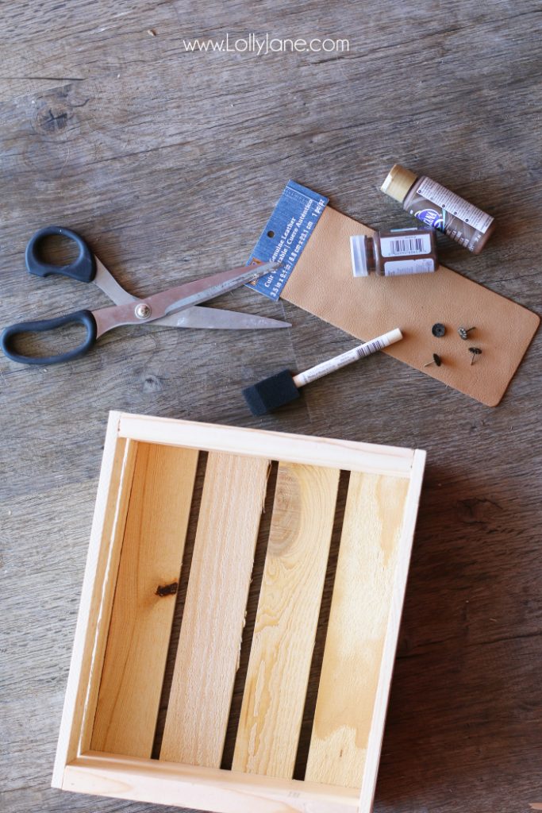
Please tell me how long the blue and white label tag near (286, 235) is. Round it. Answer in a sentence.
I'd guess 9 cm.
Tell me the distance between the camera and the blue and white label tag near (286, 235). Round it. Tell me briefly.
83 cm.
For the brown paint bottle near (440, 208), is its width over 2 cm? Yes or no?
yes
narrower than 0.8 cm, the scissors metal blade near (178, 297)? Yes or no?
no
Tell me the actual length of the crate wooden slat near (357, 628). Round it. Answer in a sentence.
It comes to about 23 cm.
Estimate depth: the scissors metal blade near (178, 297). Round it. Answer in a sentence.
It's roughly 82 cm from the lens.
How much length does the brown paint bottle near (440, 208) have? Round it. Tell me briefly.
About 9 cm, I think.
